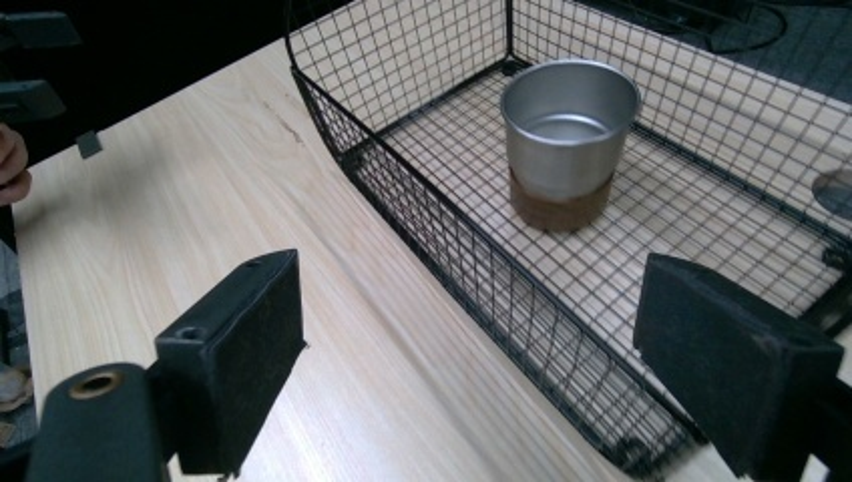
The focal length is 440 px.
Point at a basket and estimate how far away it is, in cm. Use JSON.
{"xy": [406, 65], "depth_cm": 45.7}
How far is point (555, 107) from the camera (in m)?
0.298
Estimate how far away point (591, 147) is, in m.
0.233
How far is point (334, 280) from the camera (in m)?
0.319
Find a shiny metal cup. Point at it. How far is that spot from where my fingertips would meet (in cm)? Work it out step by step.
Where the fingertips would meet: at (459, 274), depth ≈ 11.2 cm
Shiny metal cup: at (571, 101), depth ≈ 29.2 cm
Ahead = object depth − fingertip depth = 29.2 − 11.2 = 18.0 cm
Right of the fingertips ≈ 9.0 cm
Down from the fingertips ≈ -10.3 cm
Straight-line distance = √(ahead² + right² + down²) = √(18.0² + 9.0² + (-10.3)²) = 22.6 cm
